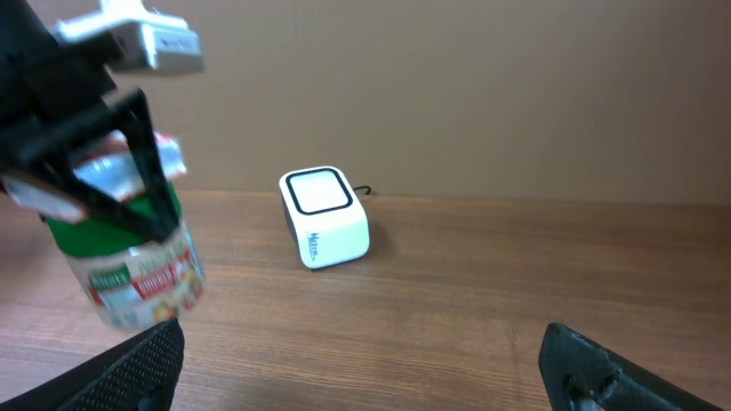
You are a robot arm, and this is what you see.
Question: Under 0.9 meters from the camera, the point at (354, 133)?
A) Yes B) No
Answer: A

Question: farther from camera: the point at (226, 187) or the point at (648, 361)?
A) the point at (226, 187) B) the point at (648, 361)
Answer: A

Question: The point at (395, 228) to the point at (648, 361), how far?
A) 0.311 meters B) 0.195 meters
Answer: A

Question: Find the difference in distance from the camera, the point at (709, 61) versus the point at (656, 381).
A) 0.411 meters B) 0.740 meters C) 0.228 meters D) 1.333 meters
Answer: A

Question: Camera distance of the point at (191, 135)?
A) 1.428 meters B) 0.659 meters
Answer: B

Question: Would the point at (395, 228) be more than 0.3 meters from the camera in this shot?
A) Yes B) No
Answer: A

